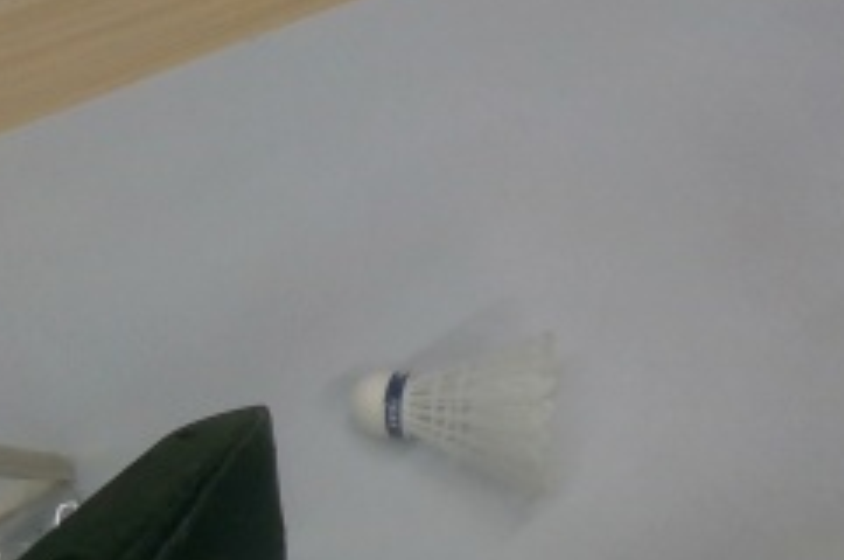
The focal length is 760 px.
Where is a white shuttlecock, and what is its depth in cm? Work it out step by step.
Position in the image: (474, 407)
Endpoints: (355, 413), (551, 413)
Size in the image = 551 − 355 = 196 px
Real size ≈ 7.7 cm
Distance from the camera = focal length × real size / size in the image = 760 × 7.7 / 196 = 29.9 cm
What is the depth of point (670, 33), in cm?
43.5
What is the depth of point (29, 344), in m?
0.29
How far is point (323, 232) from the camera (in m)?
0.34
